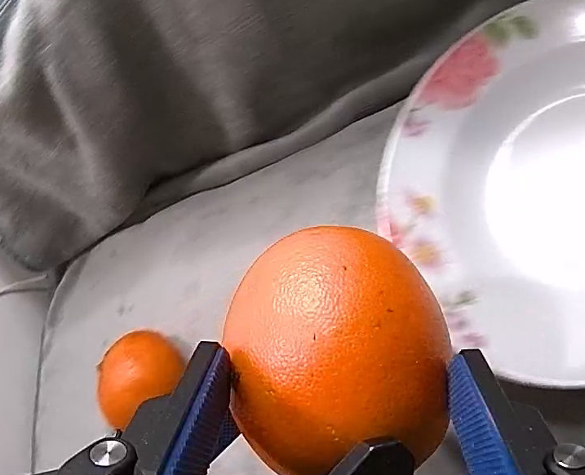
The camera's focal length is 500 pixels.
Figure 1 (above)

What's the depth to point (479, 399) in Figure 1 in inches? It's 3.7 inches away.
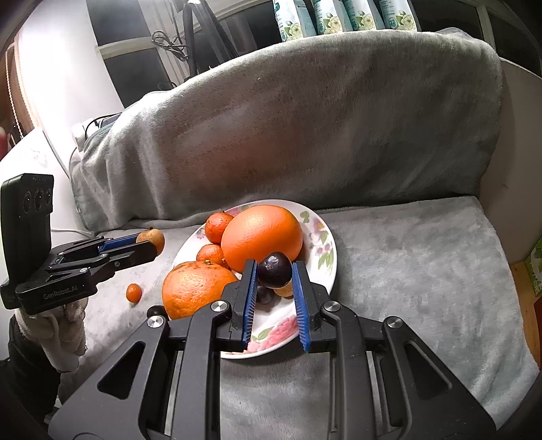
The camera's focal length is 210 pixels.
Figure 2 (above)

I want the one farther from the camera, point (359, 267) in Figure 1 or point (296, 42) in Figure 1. Point (296, 42) in Figure 1 is further away.
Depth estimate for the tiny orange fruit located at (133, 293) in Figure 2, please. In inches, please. Its depth is about 8.8 inches.
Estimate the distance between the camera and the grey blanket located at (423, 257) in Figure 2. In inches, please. Roughly 6.1 inches from the viewpoint.
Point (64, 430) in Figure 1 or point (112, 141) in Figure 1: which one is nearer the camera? That would be point (112, 141) in Figure 1.
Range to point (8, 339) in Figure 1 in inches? It's roughly 19.3 inches from the lens.
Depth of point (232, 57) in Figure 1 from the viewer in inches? About 10.6 inches.
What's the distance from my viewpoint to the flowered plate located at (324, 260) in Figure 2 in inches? Around 6.6 inches.
